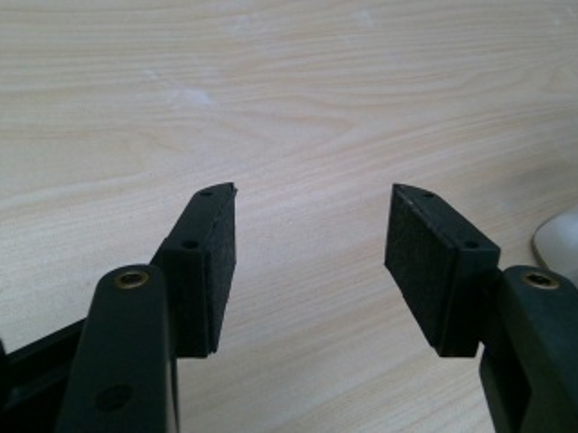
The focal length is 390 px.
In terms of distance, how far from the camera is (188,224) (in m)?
0.09

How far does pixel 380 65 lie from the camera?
0.922ft

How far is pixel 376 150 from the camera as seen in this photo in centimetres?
23.6

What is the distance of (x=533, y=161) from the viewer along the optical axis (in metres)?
0.27

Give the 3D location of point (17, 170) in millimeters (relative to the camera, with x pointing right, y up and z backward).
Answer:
(-119, 20, -169)

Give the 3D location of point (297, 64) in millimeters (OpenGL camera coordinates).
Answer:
(5, 100, -257)

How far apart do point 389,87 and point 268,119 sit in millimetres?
100

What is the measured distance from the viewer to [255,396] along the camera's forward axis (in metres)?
0.15

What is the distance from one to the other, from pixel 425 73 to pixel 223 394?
260 mm

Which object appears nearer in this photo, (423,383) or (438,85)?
(423,383)

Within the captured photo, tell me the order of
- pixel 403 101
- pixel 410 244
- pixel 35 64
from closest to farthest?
pixel 410 244
pixel 35 64
pixel 403 101

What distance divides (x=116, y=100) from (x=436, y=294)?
186 mm

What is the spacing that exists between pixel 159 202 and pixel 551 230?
8.26 inches

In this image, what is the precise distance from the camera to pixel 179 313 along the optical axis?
3.26 inches

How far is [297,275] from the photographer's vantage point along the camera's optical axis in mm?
180

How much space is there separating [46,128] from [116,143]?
1.26 inches

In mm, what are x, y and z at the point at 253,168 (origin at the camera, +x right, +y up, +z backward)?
(-18, 25, -204)

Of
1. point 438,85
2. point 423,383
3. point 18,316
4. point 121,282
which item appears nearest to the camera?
point 121,282

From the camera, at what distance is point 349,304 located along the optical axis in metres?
0.18

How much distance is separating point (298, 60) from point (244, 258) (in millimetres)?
150

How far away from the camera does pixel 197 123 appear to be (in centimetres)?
20.9

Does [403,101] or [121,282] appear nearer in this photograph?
[121,282]
